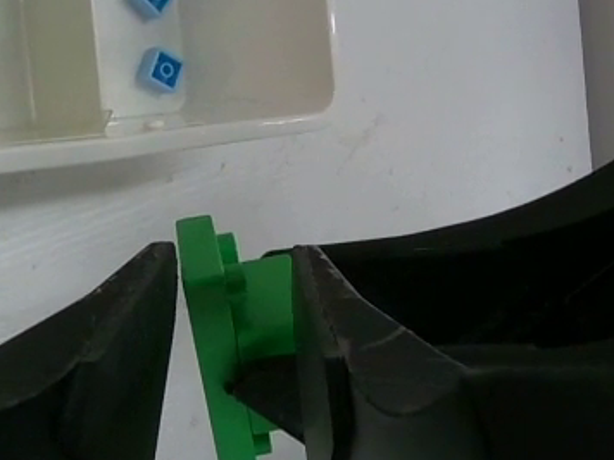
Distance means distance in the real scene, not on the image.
distance from the spot at (14, 357) to the spot at (457, 136) is roughly 43.4 centimetres
Of the spot at (490, 183) and the spot at (338, 298), the shallower in depth is the spot at (338, 298).
From the viewpoint of this photo, the spot at (457, 136) is 48.4 centimetres away.
